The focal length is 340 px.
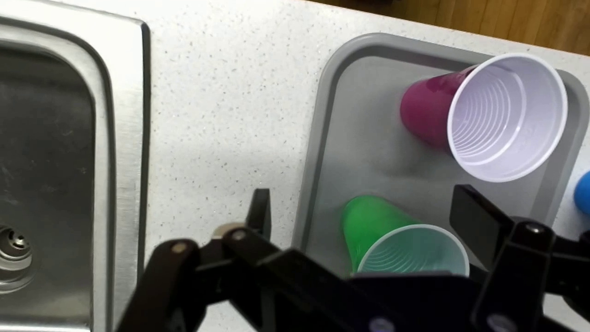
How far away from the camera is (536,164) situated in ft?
0.819

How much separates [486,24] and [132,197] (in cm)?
134.5

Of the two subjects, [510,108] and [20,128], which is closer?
[510,108]

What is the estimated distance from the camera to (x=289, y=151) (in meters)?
0.348

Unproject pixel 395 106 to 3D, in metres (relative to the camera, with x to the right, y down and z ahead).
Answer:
(0.101, -0.058, 0.349)

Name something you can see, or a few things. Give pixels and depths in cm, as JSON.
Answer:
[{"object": "green cup", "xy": [378, 221], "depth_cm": 28.4}]

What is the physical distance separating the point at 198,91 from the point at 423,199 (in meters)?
0.267

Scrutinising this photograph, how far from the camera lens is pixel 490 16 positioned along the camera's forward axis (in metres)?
1.221

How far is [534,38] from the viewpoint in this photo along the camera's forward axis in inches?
49.81

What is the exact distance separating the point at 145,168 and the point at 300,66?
0.601 ft

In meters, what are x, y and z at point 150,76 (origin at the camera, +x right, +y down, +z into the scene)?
(-0.137, -0.080, 0.313)

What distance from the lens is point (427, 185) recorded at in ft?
1.237

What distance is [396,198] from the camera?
14.79 inches

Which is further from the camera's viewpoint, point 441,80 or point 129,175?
point 129,175

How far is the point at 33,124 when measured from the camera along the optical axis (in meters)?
0.425

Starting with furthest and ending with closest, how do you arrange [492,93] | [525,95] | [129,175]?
1. [129,175]
2. [492,93]
3. [525,95]

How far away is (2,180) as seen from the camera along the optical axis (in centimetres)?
44.0

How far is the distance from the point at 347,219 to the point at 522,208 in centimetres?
22.4
